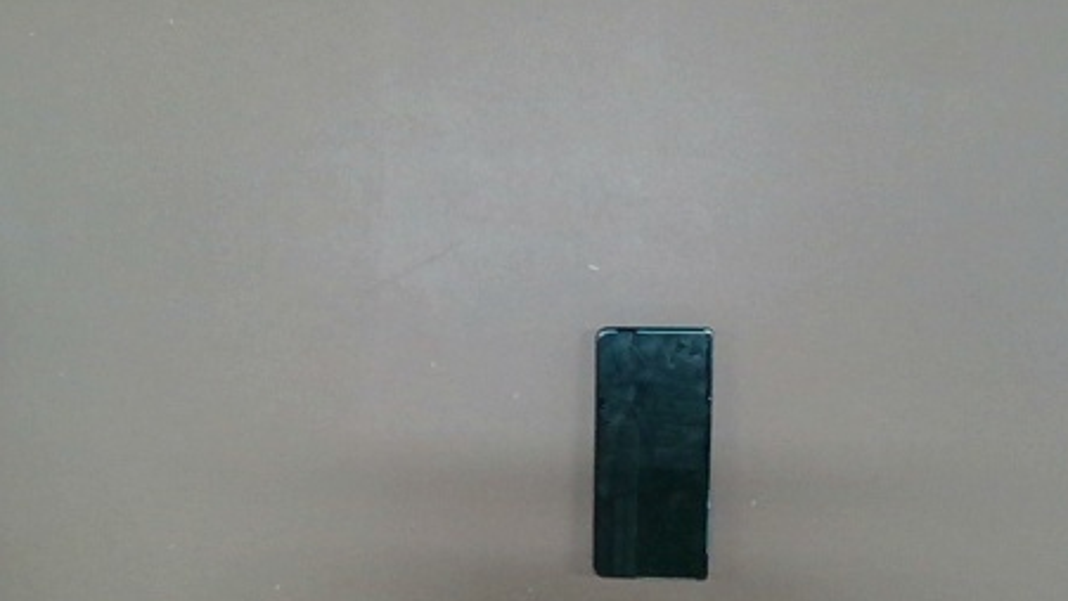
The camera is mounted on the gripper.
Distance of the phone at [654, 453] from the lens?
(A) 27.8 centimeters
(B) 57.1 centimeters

B

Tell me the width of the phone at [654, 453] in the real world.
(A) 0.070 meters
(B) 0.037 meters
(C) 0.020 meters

A

